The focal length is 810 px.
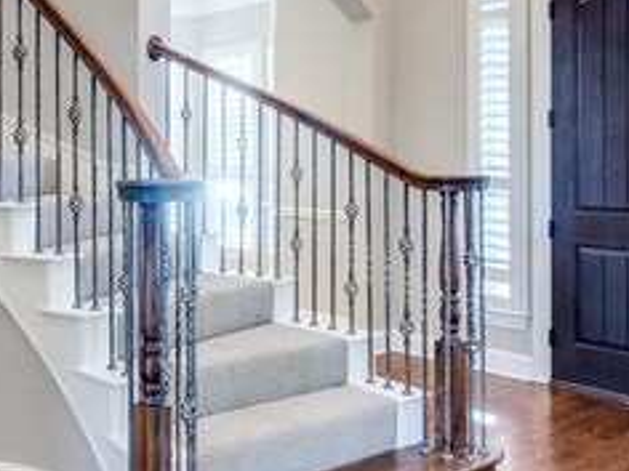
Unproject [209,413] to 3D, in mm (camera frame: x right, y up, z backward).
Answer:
(-379, -615, -2879)

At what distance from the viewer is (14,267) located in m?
2.75

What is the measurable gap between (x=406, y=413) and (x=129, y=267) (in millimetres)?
1494

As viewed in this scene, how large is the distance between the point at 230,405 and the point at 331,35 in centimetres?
354

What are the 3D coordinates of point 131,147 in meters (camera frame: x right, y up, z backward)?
(-0.87, 0.42, -3.77)

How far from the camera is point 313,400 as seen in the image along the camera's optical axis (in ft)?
10.3

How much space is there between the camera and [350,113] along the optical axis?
5467 millimetres

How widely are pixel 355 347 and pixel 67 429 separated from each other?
1197mm

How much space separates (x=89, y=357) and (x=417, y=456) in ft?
4.17

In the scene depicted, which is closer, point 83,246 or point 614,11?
point 83,246

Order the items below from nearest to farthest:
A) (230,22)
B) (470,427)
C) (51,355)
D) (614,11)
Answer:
(51,355) < (470,427) < (614,11) < (230,22)

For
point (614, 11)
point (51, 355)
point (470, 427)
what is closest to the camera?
point (51, 355)

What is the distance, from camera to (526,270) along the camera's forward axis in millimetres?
4971

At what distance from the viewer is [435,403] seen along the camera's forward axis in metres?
3.26

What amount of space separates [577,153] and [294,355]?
2322 mm

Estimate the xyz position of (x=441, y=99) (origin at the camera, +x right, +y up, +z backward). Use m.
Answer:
(0.74, 0.85, -5.23)

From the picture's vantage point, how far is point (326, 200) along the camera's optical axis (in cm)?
572

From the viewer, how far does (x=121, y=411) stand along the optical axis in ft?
8.43

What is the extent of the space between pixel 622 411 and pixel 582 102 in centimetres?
157

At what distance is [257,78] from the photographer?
7688 mm

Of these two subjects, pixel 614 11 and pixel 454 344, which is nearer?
pixel 454 344

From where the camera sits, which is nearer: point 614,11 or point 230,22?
point 614,11

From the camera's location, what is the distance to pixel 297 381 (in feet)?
10.4
